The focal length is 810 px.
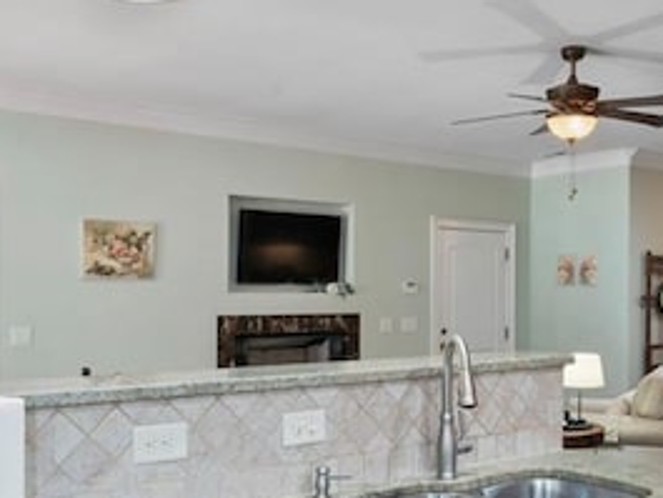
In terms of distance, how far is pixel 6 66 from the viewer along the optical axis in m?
4.65

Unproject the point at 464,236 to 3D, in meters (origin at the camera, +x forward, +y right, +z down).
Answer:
(7.17, 1.18, -0.09)

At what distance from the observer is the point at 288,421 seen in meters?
1.92

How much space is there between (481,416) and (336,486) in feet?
1.74

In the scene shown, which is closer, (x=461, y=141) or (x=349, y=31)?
(x=349, y=31)

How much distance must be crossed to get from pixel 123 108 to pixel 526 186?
3.85 metres

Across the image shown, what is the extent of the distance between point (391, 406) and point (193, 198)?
390 cm

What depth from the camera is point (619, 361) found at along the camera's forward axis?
22.3 feet

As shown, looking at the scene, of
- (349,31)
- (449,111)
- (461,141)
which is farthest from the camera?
(461,141)

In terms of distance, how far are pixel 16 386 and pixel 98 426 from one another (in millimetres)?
216

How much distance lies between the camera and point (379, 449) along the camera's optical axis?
206 cm

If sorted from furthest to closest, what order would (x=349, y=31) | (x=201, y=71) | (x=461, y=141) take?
(x=461, y=141) → (x=201, y=71) → (x=349, y=31)

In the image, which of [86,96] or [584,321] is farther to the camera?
[584,321]

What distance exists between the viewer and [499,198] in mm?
7424

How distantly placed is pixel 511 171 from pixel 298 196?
2.29 metres

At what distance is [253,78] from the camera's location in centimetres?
484

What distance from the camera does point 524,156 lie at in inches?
284

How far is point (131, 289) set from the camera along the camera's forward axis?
5.46 m

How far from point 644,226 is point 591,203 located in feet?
1.63

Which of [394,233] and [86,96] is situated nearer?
[86,96]

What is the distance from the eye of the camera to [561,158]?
287 inches

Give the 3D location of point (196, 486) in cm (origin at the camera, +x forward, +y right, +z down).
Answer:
(180, -30, 54)

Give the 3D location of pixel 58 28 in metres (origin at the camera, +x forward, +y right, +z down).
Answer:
(4.02, -1.26, -1.00)
